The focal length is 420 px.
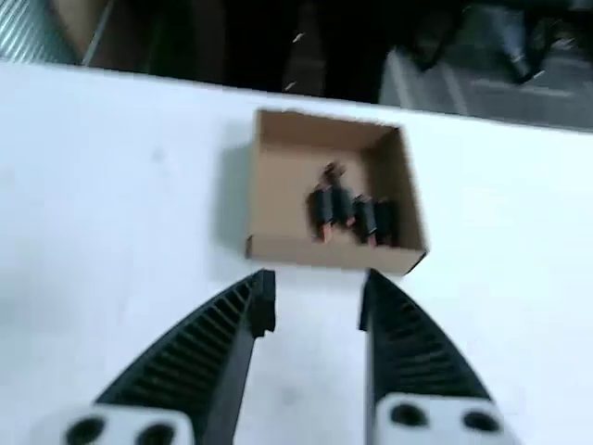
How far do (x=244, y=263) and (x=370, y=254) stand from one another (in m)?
0.11

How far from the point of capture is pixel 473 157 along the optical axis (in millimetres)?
490

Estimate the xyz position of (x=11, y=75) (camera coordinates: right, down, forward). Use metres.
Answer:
(-0.306, -0.157, 0.448)

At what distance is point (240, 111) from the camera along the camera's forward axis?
47.2 centimetres

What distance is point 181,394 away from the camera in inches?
3.31

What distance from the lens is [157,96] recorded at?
0.47 meters

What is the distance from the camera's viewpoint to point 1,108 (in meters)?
0.42

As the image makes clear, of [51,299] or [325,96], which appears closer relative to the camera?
[51,299]

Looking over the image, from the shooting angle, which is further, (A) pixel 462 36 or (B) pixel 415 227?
(A) pixel 462 36

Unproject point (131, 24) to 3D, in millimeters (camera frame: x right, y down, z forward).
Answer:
(-572, -679, 1449)

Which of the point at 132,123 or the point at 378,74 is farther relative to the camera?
the point at 378,74

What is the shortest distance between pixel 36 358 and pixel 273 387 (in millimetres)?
175

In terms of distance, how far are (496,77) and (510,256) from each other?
1.50m

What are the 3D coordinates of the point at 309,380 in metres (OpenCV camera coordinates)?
(0.009, 0.124, 0.327)

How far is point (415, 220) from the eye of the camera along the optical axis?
14.82 inches

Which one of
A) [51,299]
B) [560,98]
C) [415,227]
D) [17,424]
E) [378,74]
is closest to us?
[17,424]

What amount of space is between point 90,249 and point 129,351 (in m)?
0.10

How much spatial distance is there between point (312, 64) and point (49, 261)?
106.4cm

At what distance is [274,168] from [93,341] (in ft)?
0.75

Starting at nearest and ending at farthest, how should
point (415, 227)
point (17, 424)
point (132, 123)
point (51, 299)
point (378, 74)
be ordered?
point (17, 424) → point (51, 299) → point (415, 227) → point (132, 123) → point (378, 74)

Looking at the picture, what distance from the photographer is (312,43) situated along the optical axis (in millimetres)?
1191

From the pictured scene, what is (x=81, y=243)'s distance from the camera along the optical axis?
35.8cm

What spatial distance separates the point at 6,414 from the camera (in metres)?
0.28
